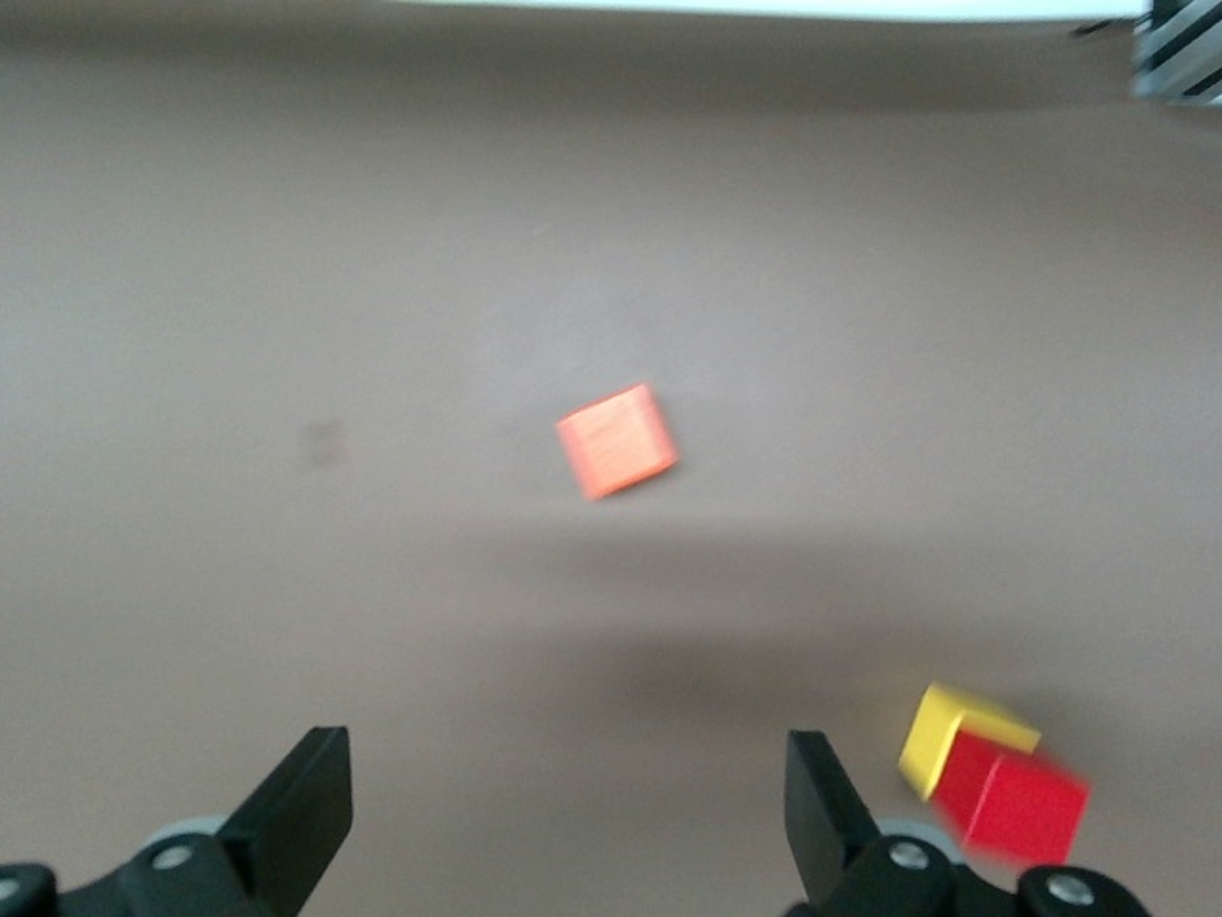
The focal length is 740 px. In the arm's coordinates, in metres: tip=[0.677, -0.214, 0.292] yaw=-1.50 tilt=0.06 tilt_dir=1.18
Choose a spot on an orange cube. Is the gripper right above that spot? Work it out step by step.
Orange cube: at (617, 438)
Spot straight below the gripper: (627, 535)
Error right in the image: about -0.003 m
Error up in the image: about 0.062 m
Image right, in the arm's axes = (cos(yaw), sin(yaw)) = (cos(-1.50), sin(-1.50)) = (0.071, -0.997)
Image up, in the arm's axes = (-sin(yaw), cos(yaw)) = (0.997, 0.071)
Move = error right * image right + error up * image up = -0.003 * (0.071, -0.997) + 0.062 * (0.997, 0.071) = (0.062, 0.007) m
Target = tip + move = (0.677, -0.214) + (0.062, 0.007) = (0.739, -0.207) m
Distance to move = sqrt(0.062^2 + 0.007^2) = 0.062 m
Lined up (within 0.02 m)? 0.062 >= 0.02, so no
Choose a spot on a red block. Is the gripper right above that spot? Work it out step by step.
Red block: at (1012, 799)
Spot straight below the gripper: (627, 535)
Error right in the image: about 0.196 m
Error up in the image: about -0.122 m
Image right, in the arm's axes = (cos(yaw), sin(yaw)) = (cos(-1.50), sin(-1.50)) = (0.071, -0.997)
Image up, in the arm's axes = (-sin(yaw), cos(yaw)) = (0.997, 0.071)
Move = error right * image right + error up * image up = 0.196 * (0.071, -0.997) + (-0.122) * (0.997, 0.071) = (-0.108, -0.204) m
Target = tip + move = (0.677, -0.214) + (-0.108, -0.204) = (0.569, -0.418) m
Distance to move = sqrt((-0.108)^2 + (-0.204)^2) = 0.231 m
Lined up (within 0.02 m)? 0.231 >= 0.02, so no
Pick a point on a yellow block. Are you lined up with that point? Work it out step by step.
Yellow block: at (953, 732)
Spot straight below the gripper: (627, 535)
Error right in the image: about 0.186 m
Error up in the image: about -0.109 m
Image right, in the arm's axes = (cos(yaw), sin(yaw)) = (cos(-1.50), sin(-1.50)) = (0.071, -0.997)
Image up, in the arm's axes = (-sin(yaw), cos(yaw)) = (0.997, 0.071)
Move = error right * image right + error up * image up = 0.186 * (0.071, -0.997) + (-0.109) * (0.997, 0.071) = (-0.095, -0.193) m
Target = tip + move = (0.677, -0.214) + (-0.095, -0.193) = (0.582, -0.407) m
Distance to move = sqrt((-0.095)^2 + (-0.193)^2) = 0.215 m
Lined up (within 0.02 m)? 0.215 >= 0.02, so no
